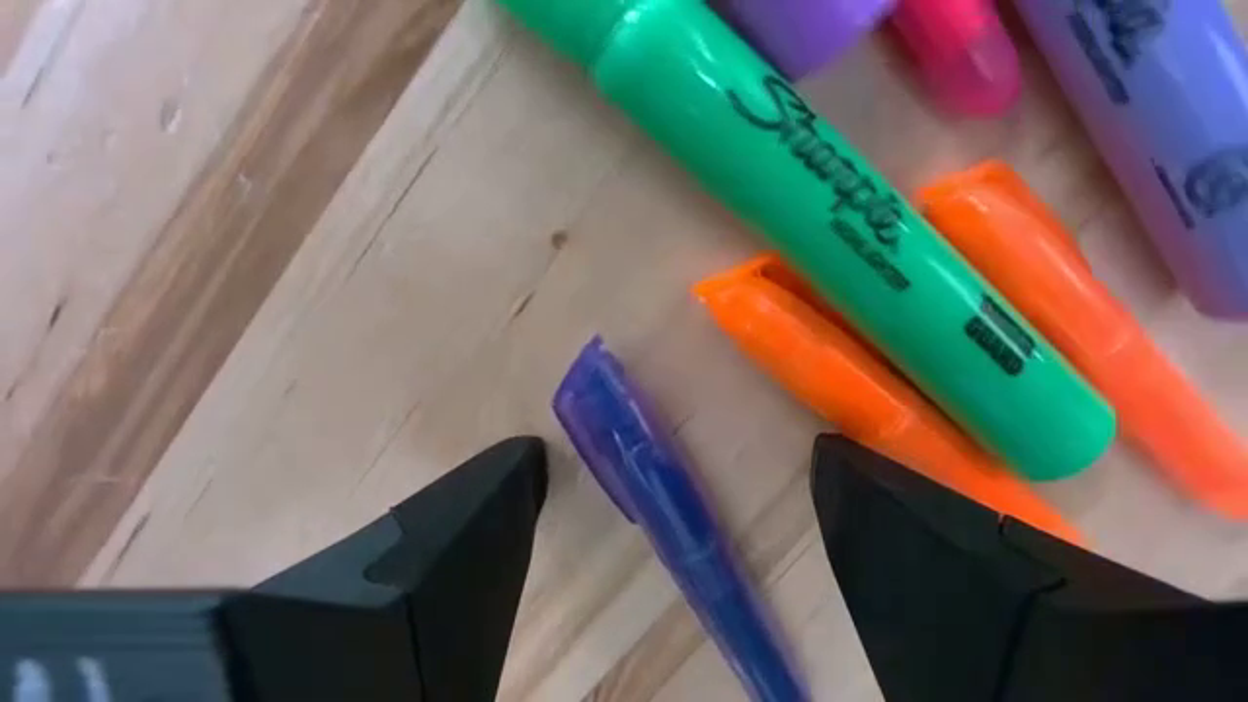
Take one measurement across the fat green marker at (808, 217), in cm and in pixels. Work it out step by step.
True size ≈ 1.5 cm
Opposite edges: (778, 250), (863, 158)
Apparent size = √((863 - 778)² + (250 - 158)²) = 125 px
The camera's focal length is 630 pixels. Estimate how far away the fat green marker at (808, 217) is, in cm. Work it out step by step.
Depth = focal length × true size / apparent size = 630 × 1.5 / 125 = 7.6 cm
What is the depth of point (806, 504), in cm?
9.6
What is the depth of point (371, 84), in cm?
7.6
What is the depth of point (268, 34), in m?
0.074
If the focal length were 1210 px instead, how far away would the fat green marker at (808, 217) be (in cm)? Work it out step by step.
Depth = focal length × true size / apparent size = 1210 × 1.5 / 125 = 14.5 cm
